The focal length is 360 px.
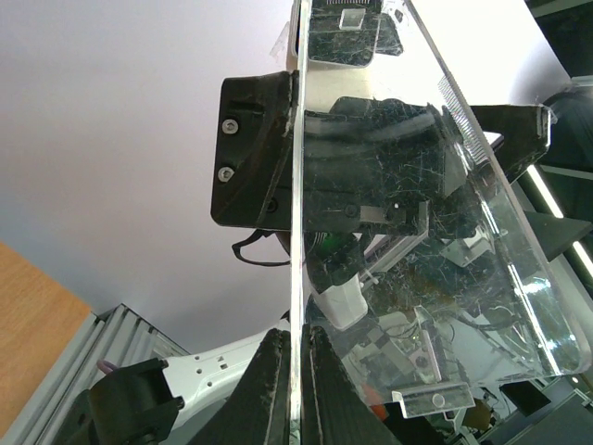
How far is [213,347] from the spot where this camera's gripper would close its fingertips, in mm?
706

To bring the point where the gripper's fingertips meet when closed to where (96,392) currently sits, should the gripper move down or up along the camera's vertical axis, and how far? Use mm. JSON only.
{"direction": "down", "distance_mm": 139}

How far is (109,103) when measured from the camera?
22.59 inches

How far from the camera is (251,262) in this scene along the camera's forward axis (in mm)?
691

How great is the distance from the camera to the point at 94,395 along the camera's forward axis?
0.36 meters

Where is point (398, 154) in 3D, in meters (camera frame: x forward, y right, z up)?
(0.185, 0.054, 0.033)

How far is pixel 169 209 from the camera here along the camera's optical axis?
0.64m

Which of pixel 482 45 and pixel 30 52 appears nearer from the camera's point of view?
pixel 30 52

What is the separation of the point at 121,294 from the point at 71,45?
1.379 feet

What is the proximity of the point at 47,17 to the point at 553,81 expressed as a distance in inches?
36.30

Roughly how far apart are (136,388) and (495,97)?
2.592 ft

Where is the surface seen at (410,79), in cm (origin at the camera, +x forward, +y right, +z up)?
(19.3, 6.2, 7.5)

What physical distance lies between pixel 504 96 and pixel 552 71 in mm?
114

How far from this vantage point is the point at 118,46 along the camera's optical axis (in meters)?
0.55

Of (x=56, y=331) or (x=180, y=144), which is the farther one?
(x=180, y=144)

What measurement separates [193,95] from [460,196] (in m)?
0.52

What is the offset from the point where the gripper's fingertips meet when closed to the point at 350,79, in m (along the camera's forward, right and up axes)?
(0.098, 0.030, 0.109)

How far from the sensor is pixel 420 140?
0.18 m

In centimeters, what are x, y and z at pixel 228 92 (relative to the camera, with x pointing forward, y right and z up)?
(15.7, -2.8, 5.5)

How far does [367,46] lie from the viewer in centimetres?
19.2

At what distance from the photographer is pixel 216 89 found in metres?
0.60

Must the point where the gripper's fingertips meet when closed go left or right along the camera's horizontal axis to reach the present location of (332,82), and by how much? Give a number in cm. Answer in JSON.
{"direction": "right", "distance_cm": 2.0}

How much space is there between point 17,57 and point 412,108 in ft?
2.01

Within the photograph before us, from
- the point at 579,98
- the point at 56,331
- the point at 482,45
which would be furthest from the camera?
the point at 579,98

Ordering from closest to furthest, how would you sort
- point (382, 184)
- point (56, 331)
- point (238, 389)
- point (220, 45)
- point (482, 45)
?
point (238, 389) → point (382, 184) → point (56, 331) → point (220, 45) → point (482, 45)

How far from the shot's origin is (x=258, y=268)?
707mm
